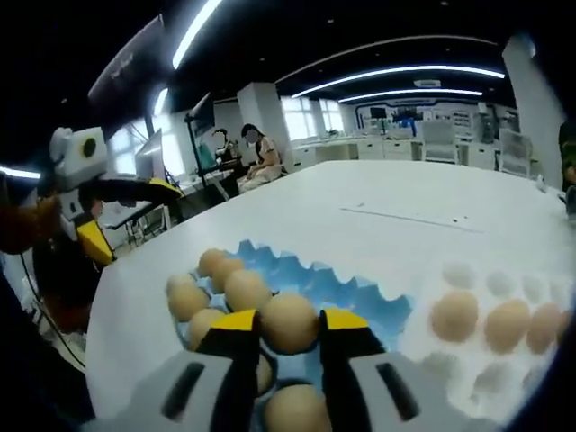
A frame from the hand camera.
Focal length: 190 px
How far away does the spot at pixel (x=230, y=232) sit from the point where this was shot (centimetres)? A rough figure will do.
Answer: approximately 40 centimetres
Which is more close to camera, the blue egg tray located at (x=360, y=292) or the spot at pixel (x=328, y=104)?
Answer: the blue egg tray located at (x=360, y=292)
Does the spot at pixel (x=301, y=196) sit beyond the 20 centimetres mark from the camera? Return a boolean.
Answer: true
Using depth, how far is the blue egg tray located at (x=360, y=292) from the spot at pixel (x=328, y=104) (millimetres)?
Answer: approximately 6748 millimetres
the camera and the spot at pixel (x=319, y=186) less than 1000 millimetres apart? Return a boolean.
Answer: true
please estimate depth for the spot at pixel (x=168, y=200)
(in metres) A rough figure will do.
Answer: approximately 0.21 metres
